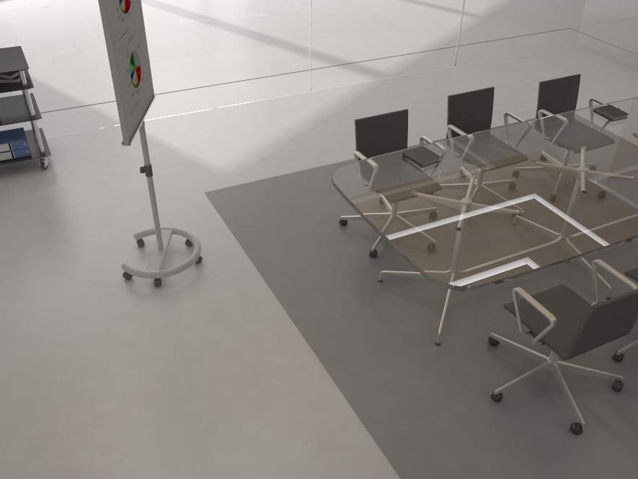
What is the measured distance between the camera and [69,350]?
3608 millimetres

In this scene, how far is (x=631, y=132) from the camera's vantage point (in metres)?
4.40

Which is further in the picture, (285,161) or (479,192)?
(285,161)

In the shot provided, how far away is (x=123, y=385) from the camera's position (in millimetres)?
3405

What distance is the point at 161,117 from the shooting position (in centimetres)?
618

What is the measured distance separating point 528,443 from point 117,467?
1.99m

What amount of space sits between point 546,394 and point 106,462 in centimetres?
226

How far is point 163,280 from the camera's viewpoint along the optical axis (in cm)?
414

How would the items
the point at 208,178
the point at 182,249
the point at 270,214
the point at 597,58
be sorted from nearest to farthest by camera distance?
1. the point at 182,249
2. the point at 270,214
3. the point at 208,178
4. the point at 597,58

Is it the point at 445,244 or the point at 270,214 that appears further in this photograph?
the point at 270,214

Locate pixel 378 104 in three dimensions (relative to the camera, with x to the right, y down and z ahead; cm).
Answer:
(61, -137, 653)

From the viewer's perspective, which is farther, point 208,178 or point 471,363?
point 208,178

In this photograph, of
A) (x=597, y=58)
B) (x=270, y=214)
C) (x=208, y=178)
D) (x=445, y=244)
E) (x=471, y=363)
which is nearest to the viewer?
(x=445, y=244)

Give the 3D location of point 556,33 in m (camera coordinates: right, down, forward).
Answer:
(2.94, -2.54, 7.93)

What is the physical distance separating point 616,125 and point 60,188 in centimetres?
418

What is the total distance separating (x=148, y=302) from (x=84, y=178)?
5.71 feet

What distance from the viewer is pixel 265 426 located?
3.20 m

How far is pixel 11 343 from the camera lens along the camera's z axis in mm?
3648

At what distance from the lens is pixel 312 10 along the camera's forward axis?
248 inches

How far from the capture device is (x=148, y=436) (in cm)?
314

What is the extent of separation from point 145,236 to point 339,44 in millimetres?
3301

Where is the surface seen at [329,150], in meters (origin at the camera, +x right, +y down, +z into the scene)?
(0.10, -0.79, 5.68)

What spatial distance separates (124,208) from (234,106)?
204 cm
